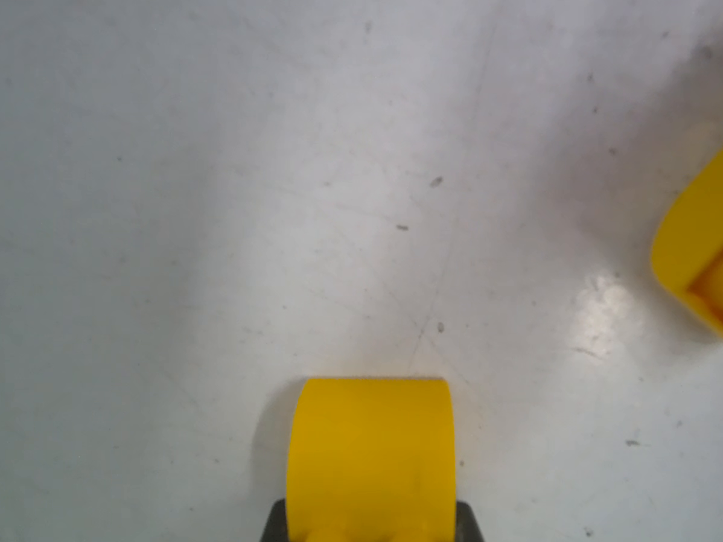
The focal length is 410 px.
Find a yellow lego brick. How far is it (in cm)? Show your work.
Position in the image: (372, 437)
Opposite edges: (287, 516), (455, 516)
Apparent span = 455 − 287 = 168 px
Real span ≈ 3.0 cm
Depth = focal length × real span ÷ apparent span = 410 × 3.0 ÷ 168 = 7.3 cm
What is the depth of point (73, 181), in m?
0.08
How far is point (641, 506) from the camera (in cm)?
9.3
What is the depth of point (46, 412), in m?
0.09
